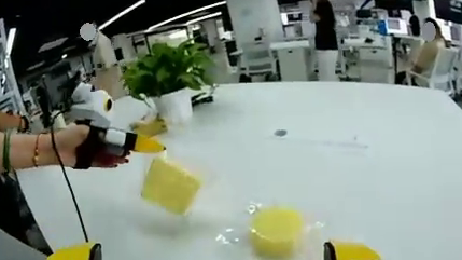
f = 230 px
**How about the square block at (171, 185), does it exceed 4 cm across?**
Yes.

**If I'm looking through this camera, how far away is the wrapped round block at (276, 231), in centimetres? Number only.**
28.8

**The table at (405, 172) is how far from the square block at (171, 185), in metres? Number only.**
0.464

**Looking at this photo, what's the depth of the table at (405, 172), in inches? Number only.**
13.4

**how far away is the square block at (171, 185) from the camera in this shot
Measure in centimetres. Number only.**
36.6

